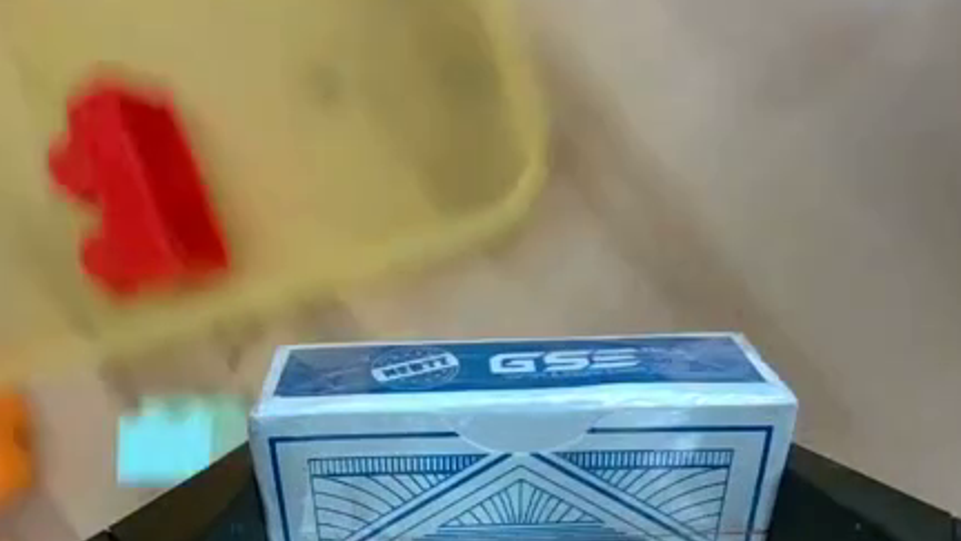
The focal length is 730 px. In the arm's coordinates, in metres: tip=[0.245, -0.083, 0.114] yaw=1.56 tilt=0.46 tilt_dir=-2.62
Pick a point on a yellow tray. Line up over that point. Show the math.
Yellow tray: at (337, 61)
Where the gripper would land: (525, 477)
Error right in the image ≈ -0.082 m
Error up in the image ≈ 0.124 m
Image right, in the arm's axes = (cos(yaw), sin(yaw)) = (cos(1.56), sin(1.56)) = (0.011, 1.000)
Image up, in the arm's axes = (-sin(yaw), cos(yaw)) = (-1.000, 0.011)
Move = error right × image right + error up × image up = -0.082 × (0.011, 1.000) + 0.124 × (-1.000, 0.011) = (-0.125, -0.081) m
Target = tip + move = (0.245, -0.083) + (-0.125, -0.081) = (0.120, -0.164) m
Distance to move = √((-0.125)² + (-0.081)²) = 0.149 m
Lined up before moving (within 0.02 m)? 0.149 ≥ 0.02, so no
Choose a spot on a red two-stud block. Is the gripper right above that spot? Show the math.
Red two-stud block: at (125, 168)
Where the gripper would land: (525, 477)
Error right in the image ≈ -0.142 m
Error up in the image ≈ 0.082 m
Image right, in the arm's axes = (cos(yaw), sin(yaw)) = (cos(1.56), sin(1.56)) = (0.011, 1.000)
Image up, in the arm's axes = (-sin(yaw), cos(yaw)) = (-1.000, 0.011)
Move = error right × image right + error up × image up = -0.142 × (0.011, 1.000) + 0.082 × (-1.000, 0.011) = (-0.084, -0.141) m
Target = tip + move = (0.245, -0.083) + (-0.084, -0.141) = (0.161, -0.224) m
Distance to move = √((-0.084)² + (-0.141)²) = 0.164 m
Lined up (within 0.02 m)? 0.164 ≥ 0.02, so no
